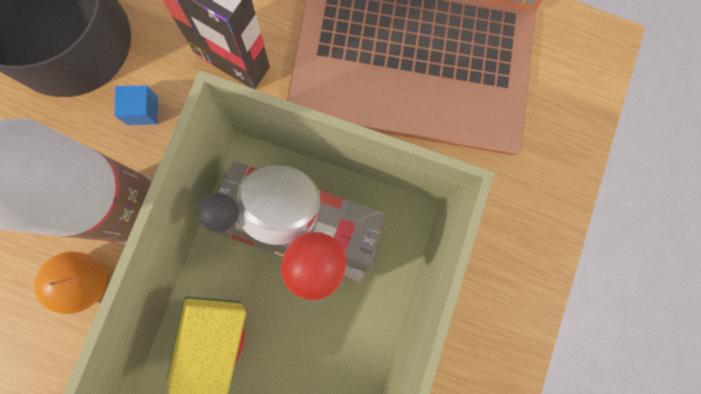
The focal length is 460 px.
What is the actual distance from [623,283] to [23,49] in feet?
5.44

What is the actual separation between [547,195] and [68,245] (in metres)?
0.62

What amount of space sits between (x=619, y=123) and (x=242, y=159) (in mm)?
1457

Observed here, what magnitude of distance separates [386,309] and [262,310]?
0.508ft

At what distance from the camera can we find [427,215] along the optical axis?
1.975 feet

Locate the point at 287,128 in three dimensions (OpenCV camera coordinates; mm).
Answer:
(-69, -75, 505)

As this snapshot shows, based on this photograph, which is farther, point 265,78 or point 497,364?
point 265,78

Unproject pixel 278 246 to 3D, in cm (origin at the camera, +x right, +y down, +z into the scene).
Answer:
(-8.3, 5.8, 53.6)

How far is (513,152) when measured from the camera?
24.16 inches

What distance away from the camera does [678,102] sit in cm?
160.1

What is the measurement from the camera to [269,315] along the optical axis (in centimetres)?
57.2

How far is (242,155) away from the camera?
600 millimetres

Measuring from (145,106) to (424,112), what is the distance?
0.35 m

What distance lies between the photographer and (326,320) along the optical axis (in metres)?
0.57

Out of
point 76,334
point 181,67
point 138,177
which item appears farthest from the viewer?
point 181,67

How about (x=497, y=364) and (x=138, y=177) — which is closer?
(x=138, y=177)

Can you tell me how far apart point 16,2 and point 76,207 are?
0.41 metres

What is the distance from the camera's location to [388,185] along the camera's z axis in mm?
605

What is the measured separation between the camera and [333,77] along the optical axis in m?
0.61

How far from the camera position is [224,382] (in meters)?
0.47

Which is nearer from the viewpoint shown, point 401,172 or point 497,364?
point 401,172

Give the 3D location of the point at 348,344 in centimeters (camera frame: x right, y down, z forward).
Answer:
(-0.2, 18.4, 57.2)

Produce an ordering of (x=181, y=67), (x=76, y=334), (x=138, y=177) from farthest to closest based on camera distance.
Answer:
(x=181, y=67) > (x=76, y=334) > (x=138, y=177)
